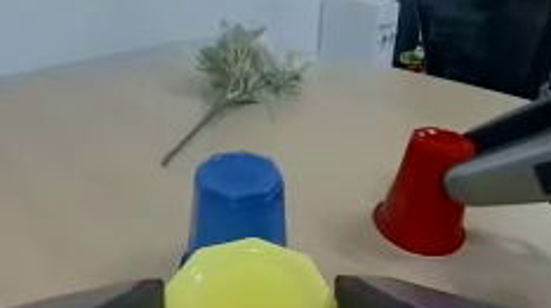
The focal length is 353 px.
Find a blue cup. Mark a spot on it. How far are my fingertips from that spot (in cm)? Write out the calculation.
Where the fingertips would meet: at (282, 267), depth ~ 11.0 cm
Blue cup: at (236, 203), depth ~ 17.3 cm
Ahead = object depth - fingertip depth = 17.3 - 11.0 = 6.3 cm
Right of the fingertips ~ -1.9 cm
Down from the fingertips ~ -0.4 cm
Distance = sqrt(ahead**2 + right**2 + down**2) = sqrt(6.3**2 + (-1.9)**2 + (-0.4)**2) = 6.6 cm
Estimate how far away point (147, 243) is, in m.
0.239
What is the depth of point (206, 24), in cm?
110.4
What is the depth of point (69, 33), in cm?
76.0
